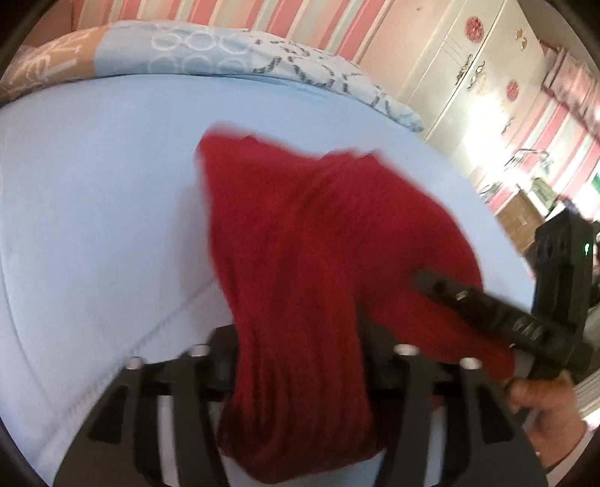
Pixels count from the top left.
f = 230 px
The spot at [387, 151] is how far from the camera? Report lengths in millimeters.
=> 470 mm
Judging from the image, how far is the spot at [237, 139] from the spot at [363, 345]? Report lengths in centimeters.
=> 16.5 cm
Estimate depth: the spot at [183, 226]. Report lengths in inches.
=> 6.2 in
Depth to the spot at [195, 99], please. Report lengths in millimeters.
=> 331 mm
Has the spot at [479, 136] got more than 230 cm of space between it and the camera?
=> No
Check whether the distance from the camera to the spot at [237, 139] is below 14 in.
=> Yes
